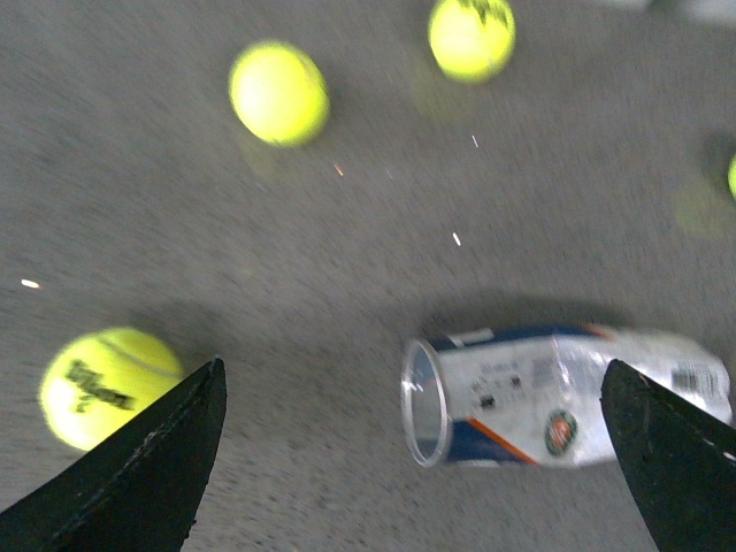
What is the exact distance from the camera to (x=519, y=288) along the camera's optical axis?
0.360 m

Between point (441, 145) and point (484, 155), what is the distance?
0.128 feet

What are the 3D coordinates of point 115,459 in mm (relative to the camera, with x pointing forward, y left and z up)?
(69, 38, -27)

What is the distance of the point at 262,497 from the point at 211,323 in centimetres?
11.6

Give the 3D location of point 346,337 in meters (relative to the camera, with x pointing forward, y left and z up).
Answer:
(0.321, 0.015, -0.038)

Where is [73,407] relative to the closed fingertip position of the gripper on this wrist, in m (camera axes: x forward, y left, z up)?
(0.122, 0.154, -0.040)

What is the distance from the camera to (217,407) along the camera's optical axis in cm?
9.6

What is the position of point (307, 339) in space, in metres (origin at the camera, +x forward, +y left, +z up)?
(0.316, 0.041, -0.039)

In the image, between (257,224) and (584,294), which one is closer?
(257,224)

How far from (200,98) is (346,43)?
13.4 centimetres

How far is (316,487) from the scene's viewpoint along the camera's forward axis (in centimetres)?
29.3

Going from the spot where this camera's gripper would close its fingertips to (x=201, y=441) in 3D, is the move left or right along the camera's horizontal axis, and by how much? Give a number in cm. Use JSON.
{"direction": "left", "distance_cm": 4.1}

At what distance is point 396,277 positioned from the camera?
341 mm

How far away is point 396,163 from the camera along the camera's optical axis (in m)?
0.368

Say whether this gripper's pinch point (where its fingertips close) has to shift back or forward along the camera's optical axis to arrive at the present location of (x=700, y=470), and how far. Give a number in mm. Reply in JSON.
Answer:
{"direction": "back", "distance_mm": 27}

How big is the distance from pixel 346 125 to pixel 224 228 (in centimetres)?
12.9

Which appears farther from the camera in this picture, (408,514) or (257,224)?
(257,224)

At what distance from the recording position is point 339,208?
34.7cm

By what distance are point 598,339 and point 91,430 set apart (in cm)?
29.2

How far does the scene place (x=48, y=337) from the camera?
28.4 cm

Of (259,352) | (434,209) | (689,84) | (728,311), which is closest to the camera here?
(259,352)

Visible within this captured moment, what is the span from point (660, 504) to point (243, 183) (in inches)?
12.36

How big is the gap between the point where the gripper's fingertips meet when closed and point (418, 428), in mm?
202

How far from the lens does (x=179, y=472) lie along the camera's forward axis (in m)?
0.080

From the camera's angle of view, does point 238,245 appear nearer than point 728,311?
Yes

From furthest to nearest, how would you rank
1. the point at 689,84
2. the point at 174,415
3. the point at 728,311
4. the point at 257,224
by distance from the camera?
the point at 689,84 → the point at 728,311 → the point at 257,224 → the point at 174,415

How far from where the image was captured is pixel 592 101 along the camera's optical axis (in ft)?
1.414
